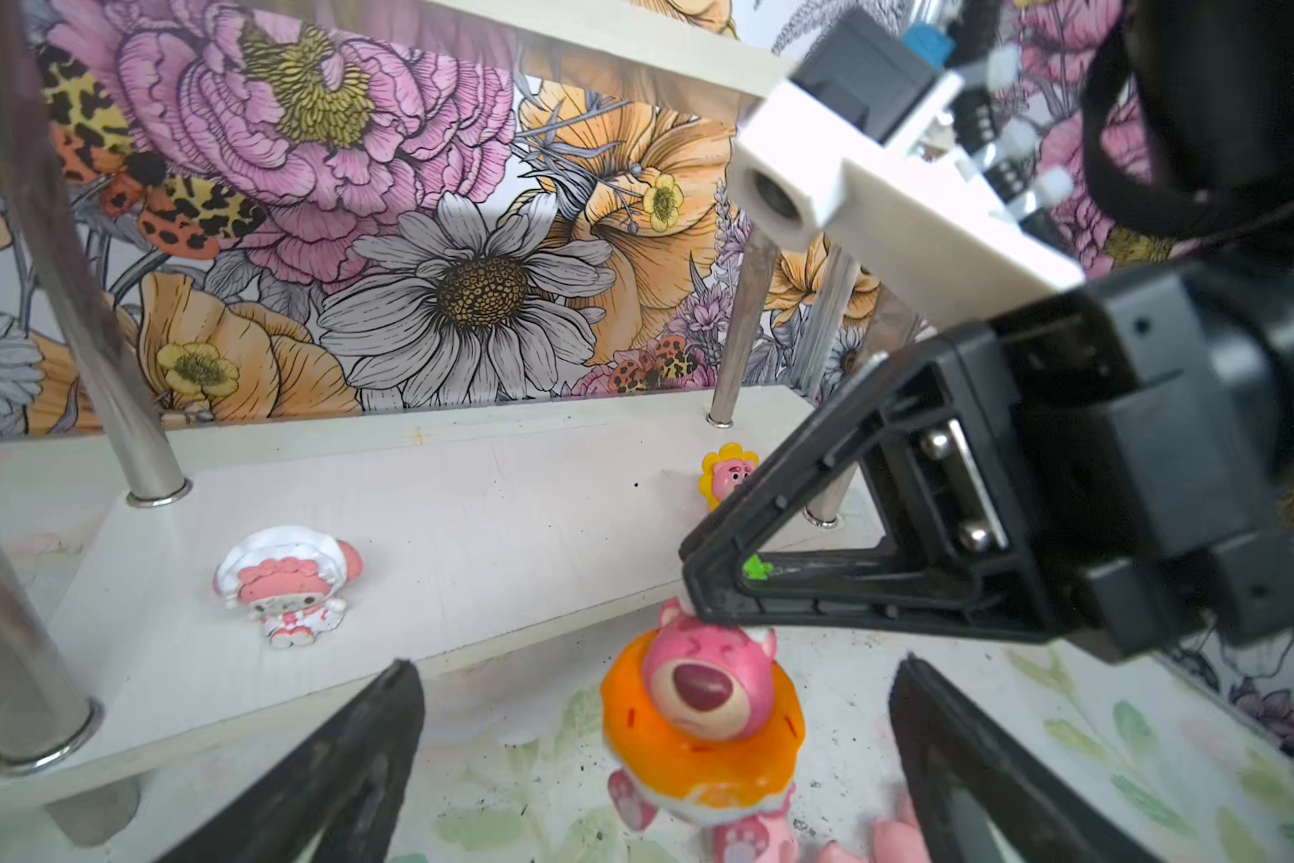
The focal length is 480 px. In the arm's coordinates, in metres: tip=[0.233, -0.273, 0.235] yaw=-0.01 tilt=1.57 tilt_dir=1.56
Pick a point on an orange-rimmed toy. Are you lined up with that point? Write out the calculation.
Orange-rimmed toy: at (705, 695)
Going straight down, the gripper lands: below the image
Error right in the image ≈ 0.017 m
Error up in the image ≈ 0.017 m
Image right, in the arm's axes = (cos(yaw), sin(yaw)) = (cos(-0.01), sin(-0.01)) = (1.000, -0.010)
Image up, in the arm's axes = (-sin(yaw), cos(yaw)) = (0.010, 1.000)
Move = error right · image right + error up · image up = 0.017 · (1.000, -0.010) + 0.017 · (0.010, 1.000) = (0.017, 0.017) m
New position = tip + move = (0.233, -0.273) + (0.017, 0.017) = (0.250, -0.256) m
Distance to move = √(0.017² + 0.017²) = 0.024 m
Lined up (within 0.02 m)? 0.024 ≥ 0.02, so no
